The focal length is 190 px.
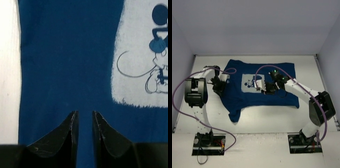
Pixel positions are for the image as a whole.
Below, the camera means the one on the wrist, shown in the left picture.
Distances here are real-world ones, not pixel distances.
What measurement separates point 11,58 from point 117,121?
150mm

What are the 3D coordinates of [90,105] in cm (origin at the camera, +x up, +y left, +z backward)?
(-2.8, -0.9, -23.1)

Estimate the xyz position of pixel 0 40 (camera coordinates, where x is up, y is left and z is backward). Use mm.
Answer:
(48, 92, -204)

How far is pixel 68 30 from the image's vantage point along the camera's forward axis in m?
0.22

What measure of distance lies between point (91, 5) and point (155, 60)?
0.11m

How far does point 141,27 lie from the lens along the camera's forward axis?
23.3cm

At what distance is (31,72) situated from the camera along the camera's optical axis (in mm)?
215

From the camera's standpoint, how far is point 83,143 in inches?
9.21

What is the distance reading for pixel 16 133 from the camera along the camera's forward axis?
223mm

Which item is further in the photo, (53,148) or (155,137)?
(155,137)

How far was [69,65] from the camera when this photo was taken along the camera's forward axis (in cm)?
22.2

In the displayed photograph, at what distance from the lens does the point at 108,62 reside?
23.1 centimetres

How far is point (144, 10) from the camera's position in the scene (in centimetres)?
23.0

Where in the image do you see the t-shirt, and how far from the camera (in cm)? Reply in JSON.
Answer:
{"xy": [67, 48], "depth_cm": 22.0}

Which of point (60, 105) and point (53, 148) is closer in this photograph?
point (53, 148)

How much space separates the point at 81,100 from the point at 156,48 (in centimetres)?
11.8

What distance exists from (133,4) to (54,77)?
0.13 metres

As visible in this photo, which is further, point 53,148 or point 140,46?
point 140,46
